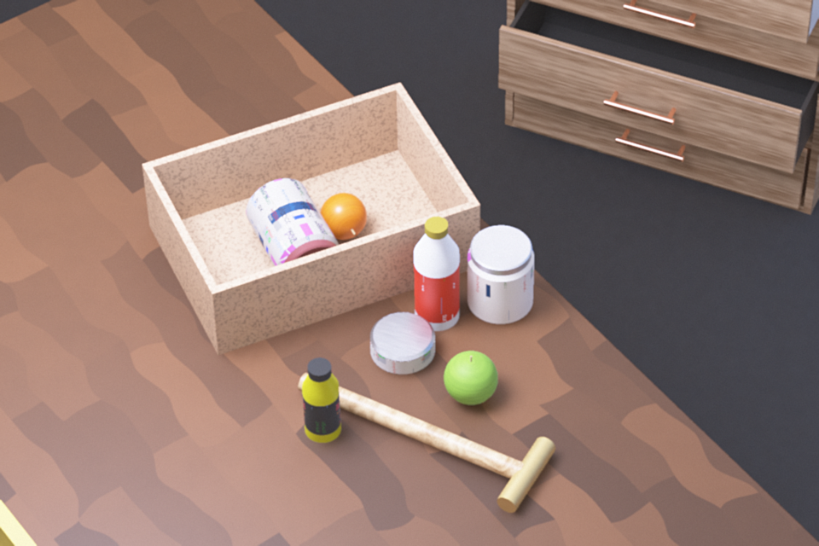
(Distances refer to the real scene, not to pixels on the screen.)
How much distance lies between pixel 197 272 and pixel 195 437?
8.56 inches

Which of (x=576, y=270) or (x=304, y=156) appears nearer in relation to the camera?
(x=304, y=156)

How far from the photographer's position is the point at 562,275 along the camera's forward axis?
475.2 cm

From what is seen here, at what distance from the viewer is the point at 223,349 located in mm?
3570

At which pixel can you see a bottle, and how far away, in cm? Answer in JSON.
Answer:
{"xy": [321, 402], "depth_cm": 341.1}

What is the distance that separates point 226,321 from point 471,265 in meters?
0.328

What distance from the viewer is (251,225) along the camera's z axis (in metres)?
3.682

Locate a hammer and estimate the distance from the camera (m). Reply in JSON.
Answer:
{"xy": [457, 445], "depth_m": 3.434}

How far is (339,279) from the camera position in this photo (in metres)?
3.572

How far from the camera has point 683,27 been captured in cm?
464.3

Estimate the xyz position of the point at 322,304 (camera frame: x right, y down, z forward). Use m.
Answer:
(-0.116, 0.042, 3.592)

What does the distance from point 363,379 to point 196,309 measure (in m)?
0.251

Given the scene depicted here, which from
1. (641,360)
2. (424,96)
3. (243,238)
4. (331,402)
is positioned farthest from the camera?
(424,96)

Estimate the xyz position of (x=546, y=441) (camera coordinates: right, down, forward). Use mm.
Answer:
(173, 213, 3432)

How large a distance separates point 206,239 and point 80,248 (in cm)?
17.3

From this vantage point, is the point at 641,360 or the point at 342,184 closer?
the point at 342,184

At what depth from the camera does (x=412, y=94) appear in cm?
507.0

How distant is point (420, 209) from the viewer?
3747 millimetres

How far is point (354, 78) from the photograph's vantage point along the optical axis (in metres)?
5.103
